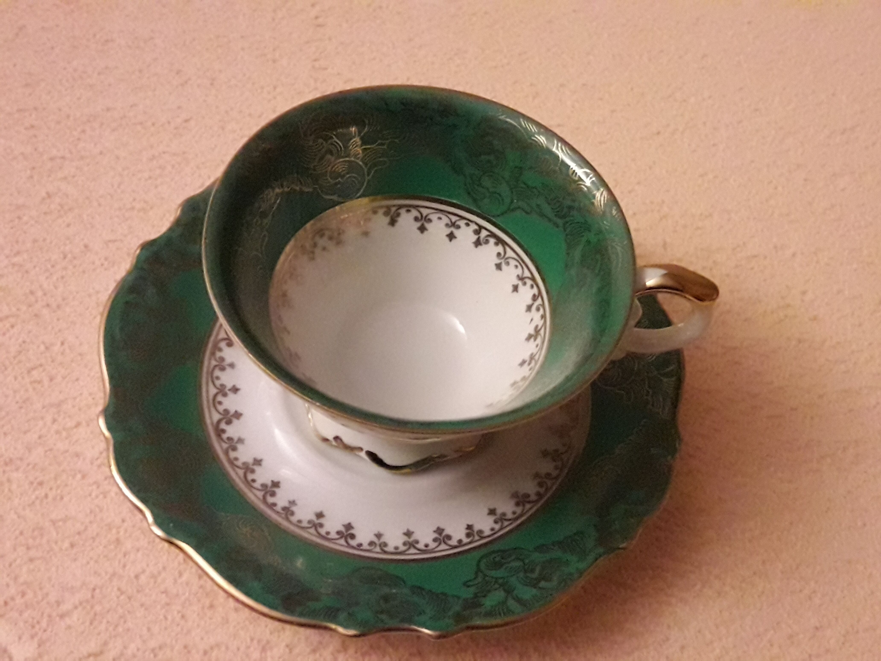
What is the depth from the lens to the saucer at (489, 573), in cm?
19.1
